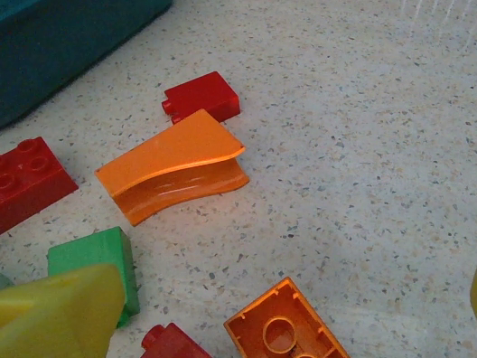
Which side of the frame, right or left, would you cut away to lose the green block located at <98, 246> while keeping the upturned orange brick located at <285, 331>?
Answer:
left
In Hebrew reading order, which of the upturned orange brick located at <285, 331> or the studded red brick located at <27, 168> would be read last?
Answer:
the studded red brick
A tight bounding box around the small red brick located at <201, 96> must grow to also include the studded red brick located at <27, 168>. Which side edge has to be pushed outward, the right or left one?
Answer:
left
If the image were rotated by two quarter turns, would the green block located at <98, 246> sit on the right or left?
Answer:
right
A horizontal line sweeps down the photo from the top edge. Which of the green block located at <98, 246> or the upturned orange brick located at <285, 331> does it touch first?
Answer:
the green block
